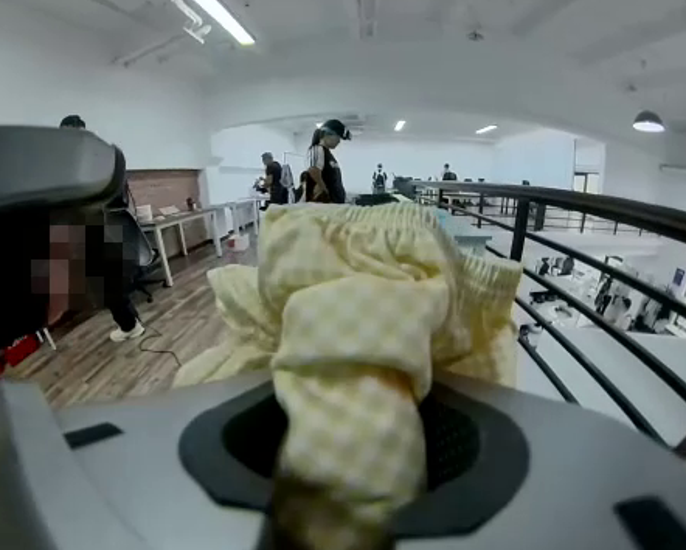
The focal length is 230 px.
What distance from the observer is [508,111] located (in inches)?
106.00

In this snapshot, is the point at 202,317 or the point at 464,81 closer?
the point at 202,317

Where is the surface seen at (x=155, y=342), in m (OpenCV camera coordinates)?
(-1.350, 0.509, 1.450)

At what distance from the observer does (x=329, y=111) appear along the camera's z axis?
3.01 m

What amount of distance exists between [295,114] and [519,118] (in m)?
3.63

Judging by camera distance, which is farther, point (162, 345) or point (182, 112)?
point (182, 112)

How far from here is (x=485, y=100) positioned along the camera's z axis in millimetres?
2671

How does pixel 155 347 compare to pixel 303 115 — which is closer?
pixel 155 347

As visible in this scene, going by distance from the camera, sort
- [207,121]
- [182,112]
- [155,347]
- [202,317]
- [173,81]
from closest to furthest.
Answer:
[155,347] < [202,317] < [173,81] < [182,112] < [207,121]

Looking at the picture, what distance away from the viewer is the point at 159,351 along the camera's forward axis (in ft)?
4.47

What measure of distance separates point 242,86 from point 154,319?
3.46 metres

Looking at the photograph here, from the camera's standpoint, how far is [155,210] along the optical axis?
252.1 centimetres

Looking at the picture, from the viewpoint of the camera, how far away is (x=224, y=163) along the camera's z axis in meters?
3.80

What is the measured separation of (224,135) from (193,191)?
1257mm

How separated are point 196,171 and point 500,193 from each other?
4135 millimetres

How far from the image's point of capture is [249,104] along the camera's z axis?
2998 millimetres

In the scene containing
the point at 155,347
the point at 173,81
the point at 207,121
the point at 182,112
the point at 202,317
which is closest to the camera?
the point at 155,347

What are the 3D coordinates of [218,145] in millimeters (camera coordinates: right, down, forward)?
(-2232, -2222, 3518)

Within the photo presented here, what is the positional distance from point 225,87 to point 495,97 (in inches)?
168.70

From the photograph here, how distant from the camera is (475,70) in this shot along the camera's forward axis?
244.5cm

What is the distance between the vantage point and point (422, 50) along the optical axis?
7.890 feet

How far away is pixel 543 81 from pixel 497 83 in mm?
911

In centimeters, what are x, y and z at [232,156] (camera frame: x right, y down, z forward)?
(-216.7, -223.6, 397.4)
